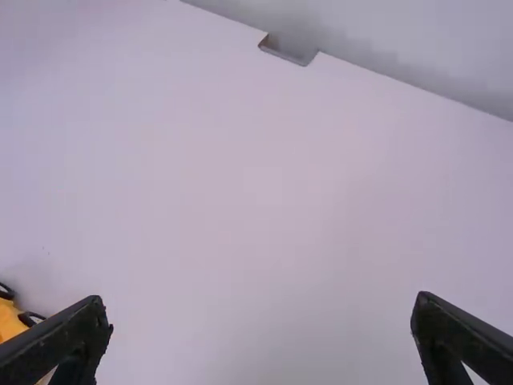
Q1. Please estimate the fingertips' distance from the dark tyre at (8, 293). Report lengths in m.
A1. 0.239 m

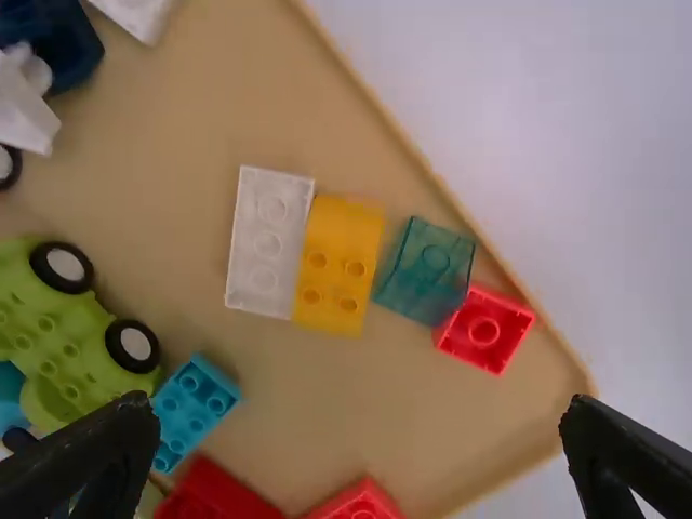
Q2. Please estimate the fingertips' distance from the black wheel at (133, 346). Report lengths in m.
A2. 0.149 m

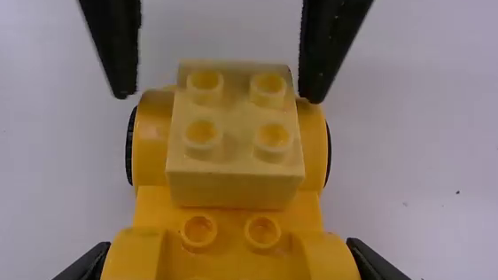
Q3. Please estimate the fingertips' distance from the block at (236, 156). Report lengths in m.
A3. 0.032 m

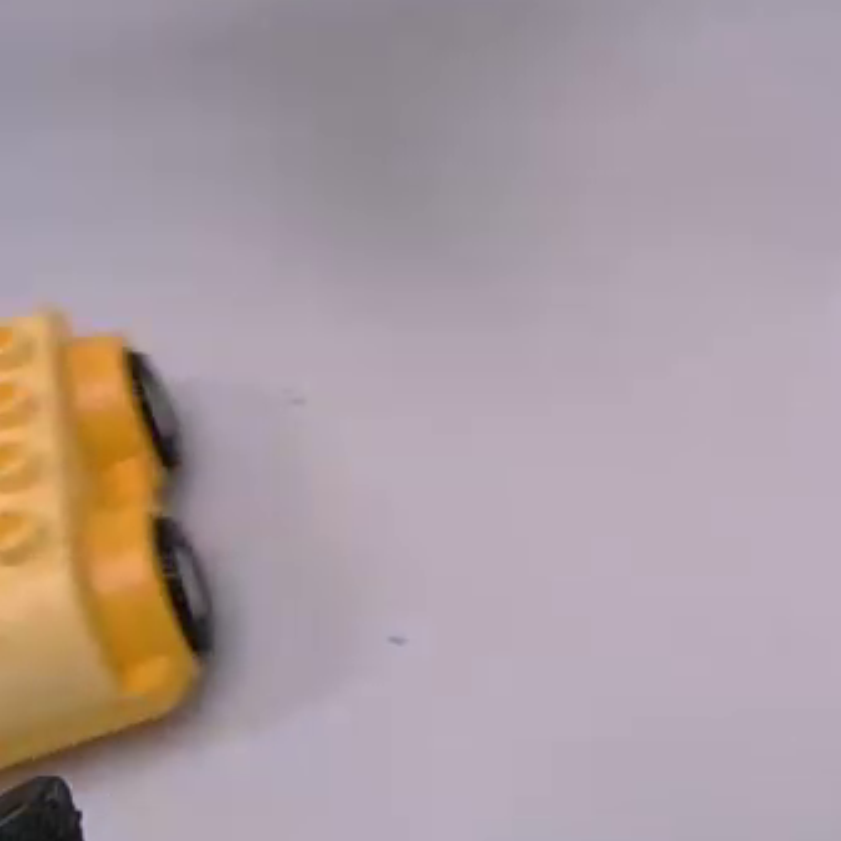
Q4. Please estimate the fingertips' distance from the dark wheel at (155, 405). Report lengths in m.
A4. 0.147 m

